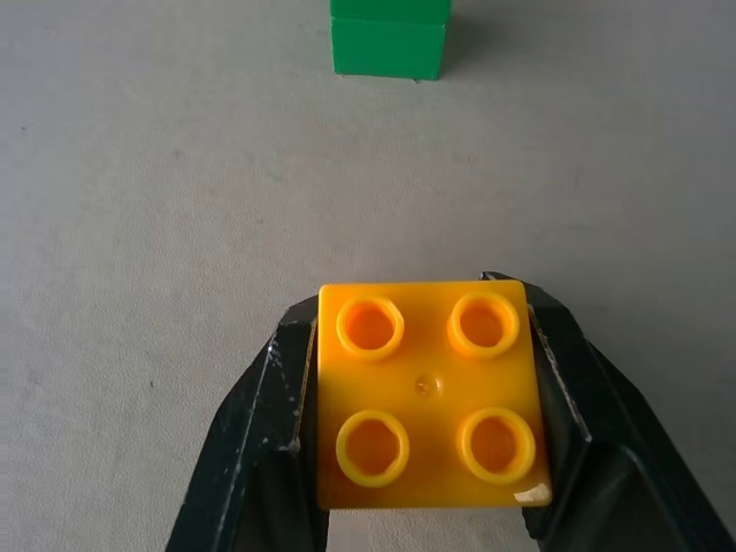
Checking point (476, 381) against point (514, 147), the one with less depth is point (476, 381).
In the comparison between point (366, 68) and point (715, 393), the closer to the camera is point (715, 393).
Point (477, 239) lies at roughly 11.5 centimetres from the camera.
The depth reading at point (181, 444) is 9.7 centimetres.
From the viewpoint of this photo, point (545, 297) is 8.3 centimetres away.
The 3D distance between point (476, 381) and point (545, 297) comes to 2.5 centimetres.
